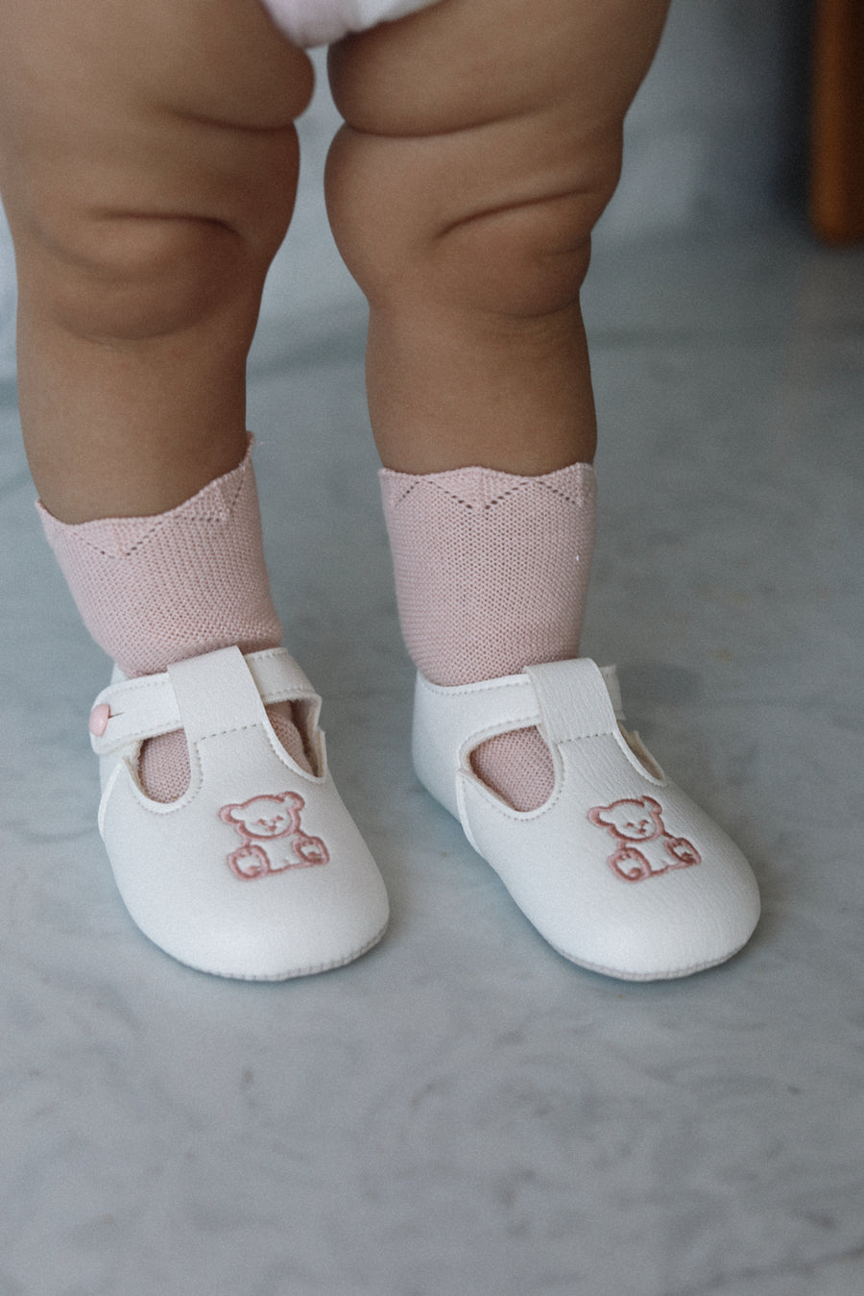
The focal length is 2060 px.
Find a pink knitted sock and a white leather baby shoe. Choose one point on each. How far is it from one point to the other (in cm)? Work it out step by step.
Pink knitted sock: pixel (177, 598), depth ≈ 52.6 cm
White leather baby shoe: pixel (589, 827), depth ≈ 51.1 cm
Gap across the image ≈ 11.9 cm
Depth gap = 52.6 − 51.1 = 1.5 cm
Distance = √(gap across the image² + depth gap²) = √(11.9² + 1.5²) = 12.0 cm
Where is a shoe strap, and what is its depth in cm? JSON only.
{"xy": [203, 697], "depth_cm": 52.1}
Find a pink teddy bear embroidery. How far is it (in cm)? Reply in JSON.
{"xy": [646, 836], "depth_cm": 50.9}
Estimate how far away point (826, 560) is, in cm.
69.2
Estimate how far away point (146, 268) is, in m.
0.474
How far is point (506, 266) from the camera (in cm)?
49.6
